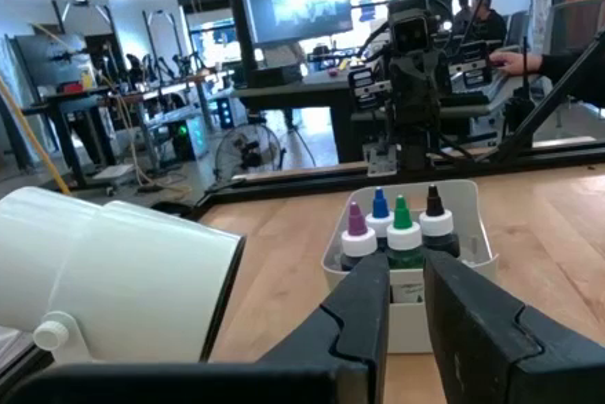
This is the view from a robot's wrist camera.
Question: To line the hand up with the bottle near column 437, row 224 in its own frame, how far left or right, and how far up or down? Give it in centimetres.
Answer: Move 5.2 cm right and 9.8 cm down.

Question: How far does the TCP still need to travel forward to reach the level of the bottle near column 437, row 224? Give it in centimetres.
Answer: Looks like 23.6 cm.

